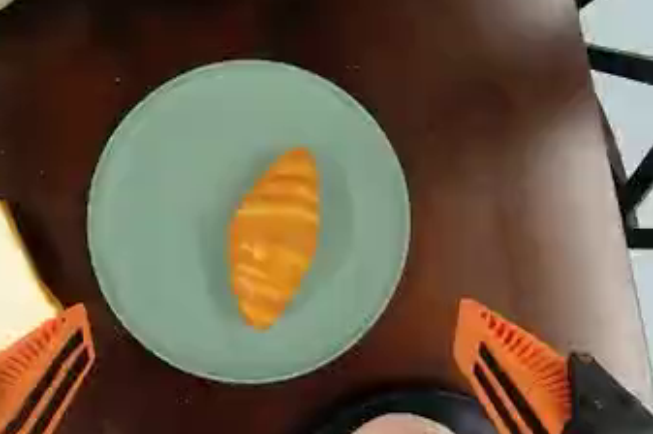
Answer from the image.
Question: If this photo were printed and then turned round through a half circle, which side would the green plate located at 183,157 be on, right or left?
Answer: Right

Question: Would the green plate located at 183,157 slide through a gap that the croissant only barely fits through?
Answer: No

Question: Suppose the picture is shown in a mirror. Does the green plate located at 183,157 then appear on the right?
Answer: Yes

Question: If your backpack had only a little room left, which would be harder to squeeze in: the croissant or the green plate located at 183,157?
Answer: The green plate

